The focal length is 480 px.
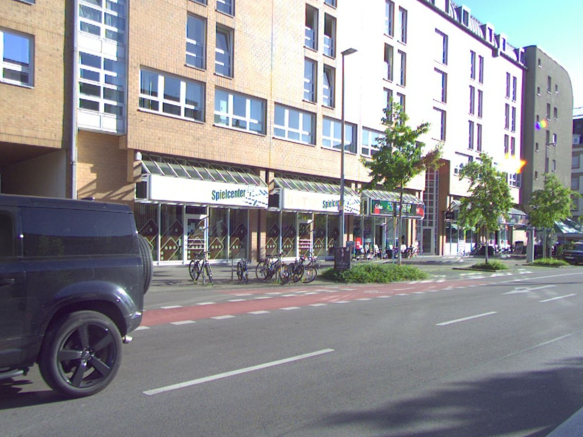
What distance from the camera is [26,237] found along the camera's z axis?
436cm

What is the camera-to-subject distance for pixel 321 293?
1376 cm

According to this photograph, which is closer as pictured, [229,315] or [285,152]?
[229,315]

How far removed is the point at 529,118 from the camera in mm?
51157

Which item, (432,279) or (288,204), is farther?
(288,204)

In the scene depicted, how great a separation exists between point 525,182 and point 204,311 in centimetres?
4802

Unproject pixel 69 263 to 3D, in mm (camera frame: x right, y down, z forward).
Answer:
(-2157, 418, 4419)

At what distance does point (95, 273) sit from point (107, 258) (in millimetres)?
256

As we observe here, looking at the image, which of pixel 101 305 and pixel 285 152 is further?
pixel 285 152

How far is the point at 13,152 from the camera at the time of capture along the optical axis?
17.8 metres

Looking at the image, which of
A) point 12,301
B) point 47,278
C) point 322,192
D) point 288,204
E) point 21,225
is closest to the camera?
point 12,301

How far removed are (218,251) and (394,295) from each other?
36.0 ft

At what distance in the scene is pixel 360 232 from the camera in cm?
3151

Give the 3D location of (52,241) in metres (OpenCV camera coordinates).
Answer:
(-2.29, 0.21, 4.35)

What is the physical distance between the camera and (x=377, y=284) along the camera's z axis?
1730 cm

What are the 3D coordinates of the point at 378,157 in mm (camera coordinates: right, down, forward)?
(3674, -2531, 21673)

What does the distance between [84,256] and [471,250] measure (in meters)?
43.0

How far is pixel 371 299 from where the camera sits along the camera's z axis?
12.4 meters

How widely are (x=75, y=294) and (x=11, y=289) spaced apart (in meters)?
0.58

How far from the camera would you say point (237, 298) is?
12208mm

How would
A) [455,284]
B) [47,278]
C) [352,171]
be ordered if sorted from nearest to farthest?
[47,278] → [455,284] → [352,171]

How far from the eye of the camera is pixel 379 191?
3132 cm

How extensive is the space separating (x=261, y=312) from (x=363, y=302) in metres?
3.18
